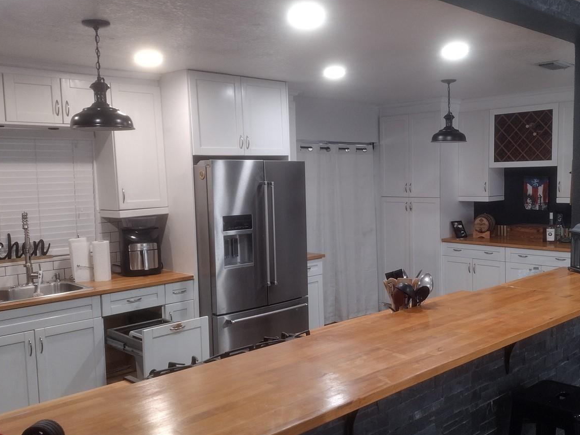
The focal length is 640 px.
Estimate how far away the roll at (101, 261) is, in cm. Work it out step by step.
Opposite edges: (99, 240), (103, 281)
True size ≈ 29.5 cm
Size in the image = sqrt((103 - 99)^2 + (281 - 240)^2) = 41 px
Distance = focal length * true size / size in the image = 640 * 29.5 / 41 = 460.5 cm
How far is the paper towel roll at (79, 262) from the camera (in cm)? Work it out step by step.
Opposite edges: (78, 237), (81, 283)
True size ≈ 32.1 cm
Size in the image = sqrt((81 - 78)^2 + (283 - 237)^2) = 46 px
Distance = focal length * true size / size in the image = 640 * 32.1 / 46 = 446.6 cm
